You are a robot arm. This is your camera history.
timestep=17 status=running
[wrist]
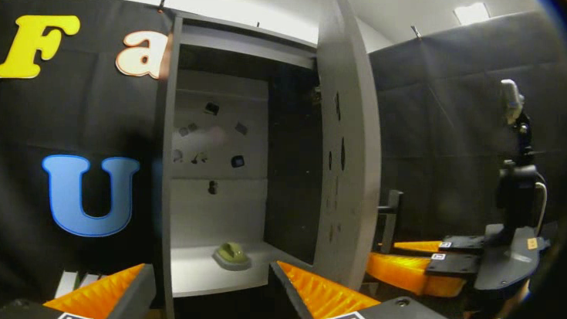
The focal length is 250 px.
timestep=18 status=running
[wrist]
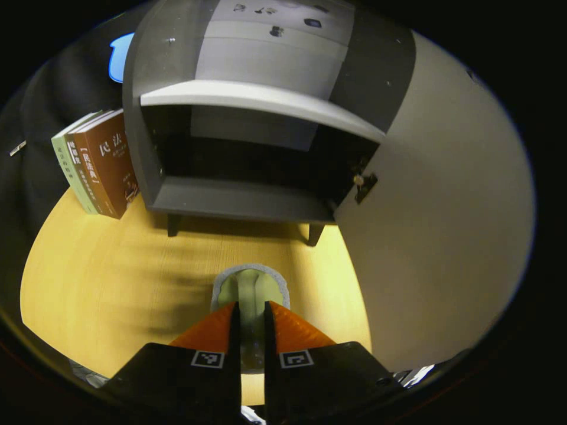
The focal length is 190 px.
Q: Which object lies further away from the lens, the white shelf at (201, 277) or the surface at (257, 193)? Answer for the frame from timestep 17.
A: The surface at (257, 193)
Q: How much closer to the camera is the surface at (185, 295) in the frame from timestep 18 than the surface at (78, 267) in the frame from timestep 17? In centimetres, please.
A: 25.6 centimetres
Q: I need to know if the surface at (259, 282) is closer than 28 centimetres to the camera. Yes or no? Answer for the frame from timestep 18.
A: Yes
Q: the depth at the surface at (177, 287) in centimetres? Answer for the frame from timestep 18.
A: 27.7 centimetres
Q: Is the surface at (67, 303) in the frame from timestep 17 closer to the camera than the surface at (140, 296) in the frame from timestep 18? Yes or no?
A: Yes
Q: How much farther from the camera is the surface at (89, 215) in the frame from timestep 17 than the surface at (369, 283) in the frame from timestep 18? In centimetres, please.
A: 33.2 centimetres
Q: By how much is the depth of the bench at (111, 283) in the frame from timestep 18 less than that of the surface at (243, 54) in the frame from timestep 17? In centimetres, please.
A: 29.3 centimetres
